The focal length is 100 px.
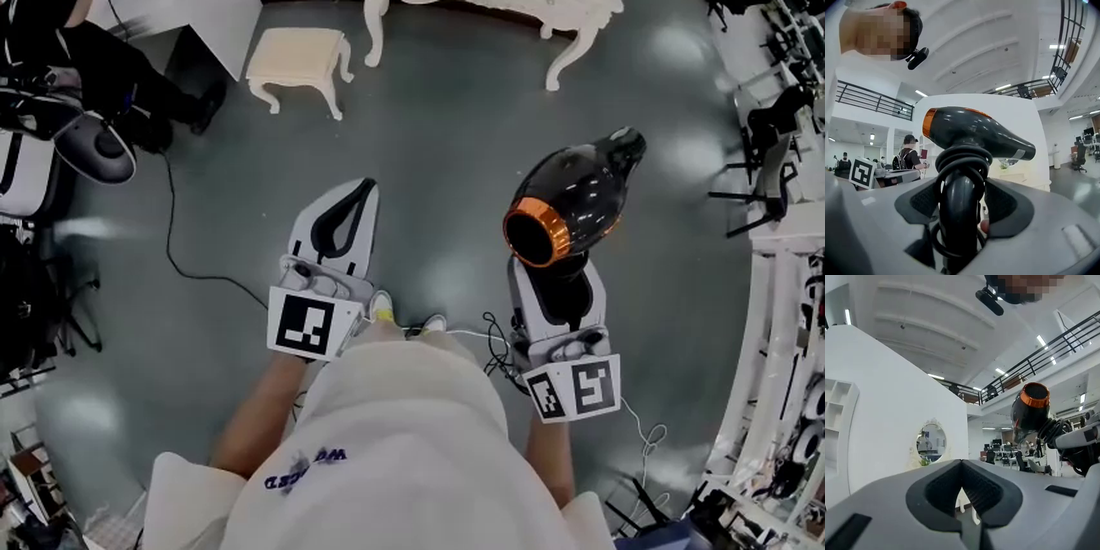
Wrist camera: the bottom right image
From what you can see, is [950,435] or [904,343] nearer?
[950,435]

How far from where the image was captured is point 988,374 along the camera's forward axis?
485.4cm

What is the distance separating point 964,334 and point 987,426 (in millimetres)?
4644

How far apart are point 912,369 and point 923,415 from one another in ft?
2.60

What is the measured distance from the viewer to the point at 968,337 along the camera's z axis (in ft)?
11.30

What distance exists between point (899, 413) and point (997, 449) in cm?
538.7

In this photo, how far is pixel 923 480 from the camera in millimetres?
60

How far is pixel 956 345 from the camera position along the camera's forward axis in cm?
377.9

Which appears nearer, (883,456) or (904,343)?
(883,456)

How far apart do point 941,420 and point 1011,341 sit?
4421mm

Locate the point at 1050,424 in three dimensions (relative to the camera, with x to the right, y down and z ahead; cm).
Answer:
(18.6, 2.4, 15.8)

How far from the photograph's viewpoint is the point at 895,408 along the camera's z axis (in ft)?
3.64

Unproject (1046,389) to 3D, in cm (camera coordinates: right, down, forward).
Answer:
(15.8, -4.3, 14.2)

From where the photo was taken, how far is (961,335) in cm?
341.5

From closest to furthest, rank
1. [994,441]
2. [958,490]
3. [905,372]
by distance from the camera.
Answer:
1. [958,490]
2. [905,372]
3. [994,441]

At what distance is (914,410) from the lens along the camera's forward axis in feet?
4.03

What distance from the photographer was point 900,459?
0.98 meters

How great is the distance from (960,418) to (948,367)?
13.737 ft

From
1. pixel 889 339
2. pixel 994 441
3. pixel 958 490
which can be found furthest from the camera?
pixel 994 441

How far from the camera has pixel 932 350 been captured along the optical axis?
400.9 centimetres

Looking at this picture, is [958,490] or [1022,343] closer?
[958,490]

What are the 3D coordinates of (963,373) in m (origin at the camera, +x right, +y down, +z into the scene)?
(0.034, -2.231, 5.166)

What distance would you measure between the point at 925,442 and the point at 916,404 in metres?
0.55
